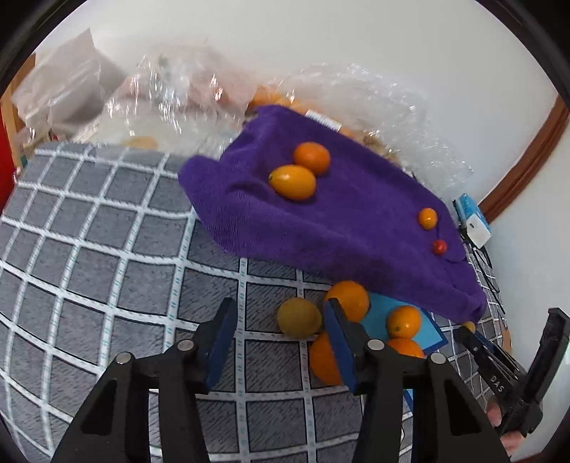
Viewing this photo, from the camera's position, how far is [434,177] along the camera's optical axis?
1.220ft

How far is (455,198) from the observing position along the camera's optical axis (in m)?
0.494

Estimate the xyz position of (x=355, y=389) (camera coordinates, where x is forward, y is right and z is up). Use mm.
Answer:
(63, 26, -51)

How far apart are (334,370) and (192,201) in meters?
0.131

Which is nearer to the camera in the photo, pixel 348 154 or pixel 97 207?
pixel 97 207

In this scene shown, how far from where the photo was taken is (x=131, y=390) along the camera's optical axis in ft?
0.155

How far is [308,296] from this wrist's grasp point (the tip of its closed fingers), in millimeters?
33

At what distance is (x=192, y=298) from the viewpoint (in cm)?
12.3

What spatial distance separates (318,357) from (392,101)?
434 millimetres

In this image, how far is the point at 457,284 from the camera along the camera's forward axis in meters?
0.235

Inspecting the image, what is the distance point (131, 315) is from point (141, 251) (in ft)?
0.145

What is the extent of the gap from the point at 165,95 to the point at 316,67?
232mm

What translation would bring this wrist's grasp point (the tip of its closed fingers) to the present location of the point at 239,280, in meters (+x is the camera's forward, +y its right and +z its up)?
(0.013, -0.028, 0.012)

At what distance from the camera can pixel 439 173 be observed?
1.189 ft

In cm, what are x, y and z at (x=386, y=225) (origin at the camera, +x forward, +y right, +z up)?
(24.2, 12.7, 2.6)

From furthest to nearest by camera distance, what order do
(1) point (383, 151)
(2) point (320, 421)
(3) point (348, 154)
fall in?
(1) point (383, 151)
(3) point (348, 154)
(2) point (320, 421)

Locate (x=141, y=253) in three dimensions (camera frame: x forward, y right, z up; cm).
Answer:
(12.6, -9.3, -0.4)

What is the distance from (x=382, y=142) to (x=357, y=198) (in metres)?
0.175

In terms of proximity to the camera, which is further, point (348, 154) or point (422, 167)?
point (422, 167)

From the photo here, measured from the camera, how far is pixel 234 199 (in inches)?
4.89

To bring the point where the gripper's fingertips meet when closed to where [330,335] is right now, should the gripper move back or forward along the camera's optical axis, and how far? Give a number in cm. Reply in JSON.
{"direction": "back", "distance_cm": 3.1}

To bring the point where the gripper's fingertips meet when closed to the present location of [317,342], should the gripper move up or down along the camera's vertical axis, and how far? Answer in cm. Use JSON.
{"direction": "down", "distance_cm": 2.3}

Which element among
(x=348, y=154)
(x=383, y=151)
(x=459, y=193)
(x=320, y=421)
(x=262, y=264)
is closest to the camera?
(x=320, y=421)

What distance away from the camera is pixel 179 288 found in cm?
12.2

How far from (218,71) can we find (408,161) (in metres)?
0.338

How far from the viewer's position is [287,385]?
0.116m

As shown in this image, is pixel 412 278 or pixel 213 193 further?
pixel 412 278
